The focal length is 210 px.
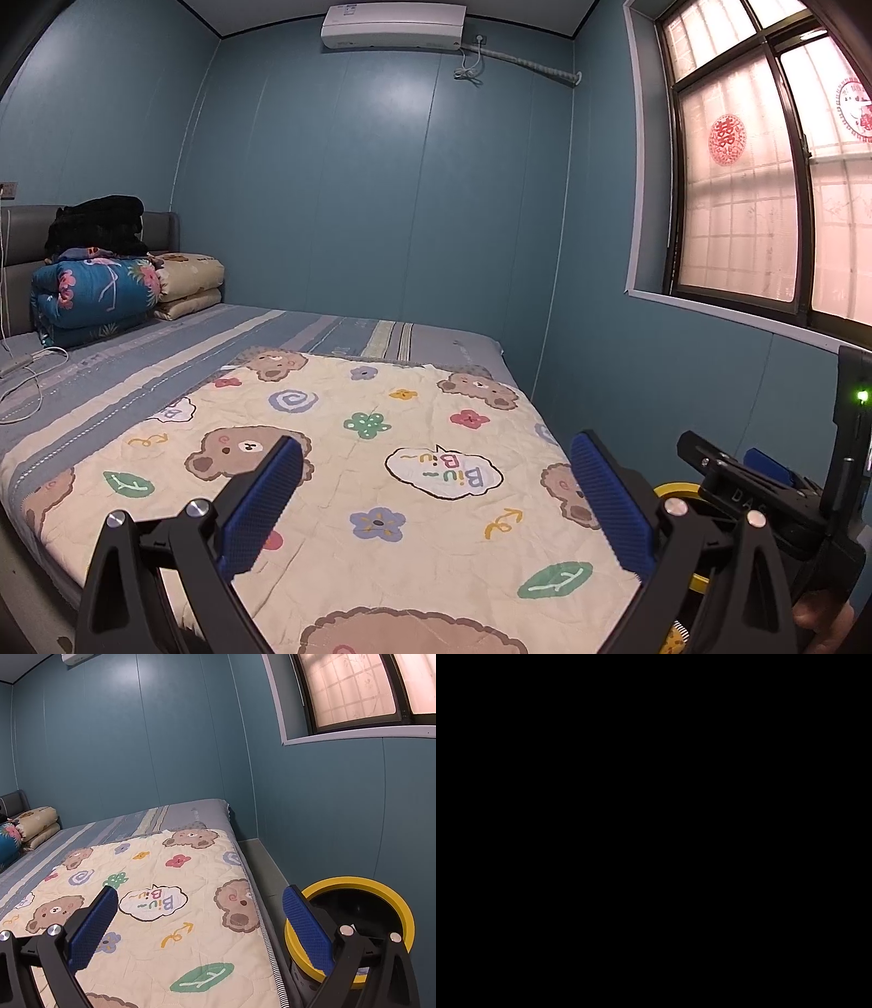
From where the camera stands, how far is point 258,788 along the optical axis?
66.71 inches

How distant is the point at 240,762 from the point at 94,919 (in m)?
1.852

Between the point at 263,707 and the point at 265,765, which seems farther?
the point at 265,765

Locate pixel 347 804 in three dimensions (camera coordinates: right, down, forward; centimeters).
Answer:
(42.2, -8.5, 56.6)

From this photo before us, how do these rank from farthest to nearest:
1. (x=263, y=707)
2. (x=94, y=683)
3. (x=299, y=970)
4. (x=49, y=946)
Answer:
1. (x=94, y=683)
2. (x=263, y=707)
3. (x=299, y=970)
4. (x=49, y=946)

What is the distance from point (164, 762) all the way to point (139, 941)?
5.391 ft

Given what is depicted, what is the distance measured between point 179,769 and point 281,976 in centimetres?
176.1

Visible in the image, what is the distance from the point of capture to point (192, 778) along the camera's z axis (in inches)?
70.86

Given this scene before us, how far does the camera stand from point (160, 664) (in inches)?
54.86

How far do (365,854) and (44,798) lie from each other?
9.010 ft

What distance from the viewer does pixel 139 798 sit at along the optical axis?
71.74 inches

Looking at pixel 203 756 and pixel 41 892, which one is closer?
pixel 41 892

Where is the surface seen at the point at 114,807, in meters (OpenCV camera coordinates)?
(-1.016, -0.226, 1.827)

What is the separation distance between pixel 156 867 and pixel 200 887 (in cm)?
21.7

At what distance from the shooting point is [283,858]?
1.334 meters

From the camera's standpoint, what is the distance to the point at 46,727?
1.435 metres

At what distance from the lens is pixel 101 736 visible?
62.18 inches

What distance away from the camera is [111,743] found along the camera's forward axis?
63.72 inches

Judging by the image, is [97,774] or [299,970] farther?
[97,774]

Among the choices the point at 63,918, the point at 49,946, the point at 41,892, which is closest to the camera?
the point at 49,946

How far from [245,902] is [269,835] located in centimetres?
121.7

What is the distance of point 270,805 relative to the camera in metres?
1.461

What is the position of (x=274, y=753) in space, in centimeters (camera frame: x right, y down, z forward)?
(34.8, -46.5, 115.3)
